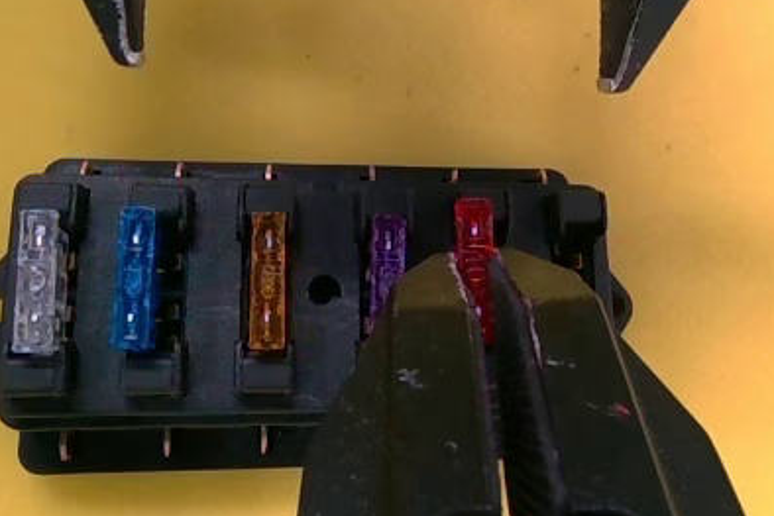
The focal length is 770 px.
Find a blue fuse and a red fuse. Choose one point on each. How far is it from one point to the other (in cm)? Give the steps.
Blue fuse: at (134, 330), depth ≈ 10.7 cm
Red fuse: at (474, 212), depth ≈ 11.9 cm
Offset in the image plane ≈ 5.1 cm
Depth offset = 11.9 - 10.7 = 1.2 cm
Distance = √(offset in the image plane² + depth offset²) = √(5.1² + 1.2²) = 5.2 cm
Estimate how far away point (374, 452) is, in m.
0.063
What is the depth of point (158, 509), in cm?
12.2
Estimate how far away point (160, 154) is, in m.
0.138
